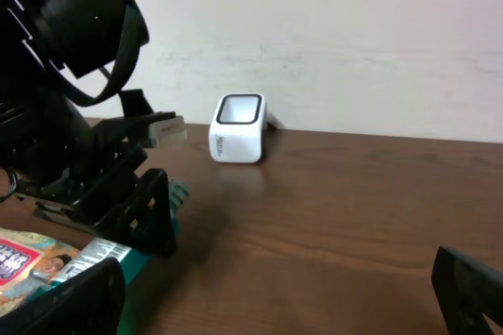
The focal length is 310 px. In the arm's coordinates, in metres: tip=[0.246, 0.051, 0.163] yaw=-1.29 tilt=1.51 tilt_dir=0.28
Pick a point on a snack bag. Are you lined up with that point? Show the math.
Snack bag: pixel (21, 258)
Spot straight below the gripper: below the image
Error right in the image ≈ -0.254 m
Error up in the image ≈ 0.154 m
Image right, in the arm's axes = (cos(yaw), sin(yaw)) = (cos(-1.29), sin(-1.29)) = (0.277, -0.961)
Image up, in the arm's axes = (-sin(yaw), cos(yaw)) = (0.961, 0.277)
Move = error right × image right + error up × image up = -0.254 × (0.277, -0.961) + 0.154 × (0.961, 0.277) = (0.078, 0.287) m
New position = tip + move = (0.246, 0.051) + (0.078, 0.287) = (0.324, 0.338) m
Length of the move = √(0.078² + 0.287²) = 0.297 m
Lined up (within 0.02 m)? 0.297 ≥ 0.02, so no
